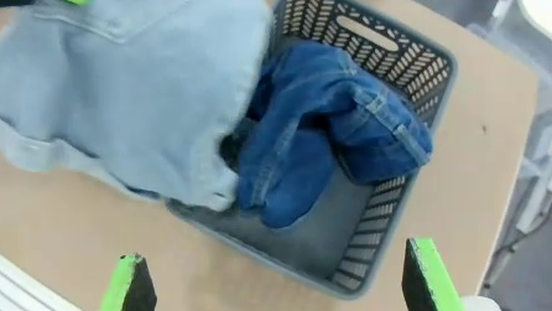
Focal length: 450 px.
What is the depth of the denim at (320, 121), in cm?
45.3
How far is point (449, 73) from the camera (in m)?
0.500
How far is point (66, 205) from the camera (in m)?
0.519
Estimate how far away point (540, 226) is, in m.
1.582
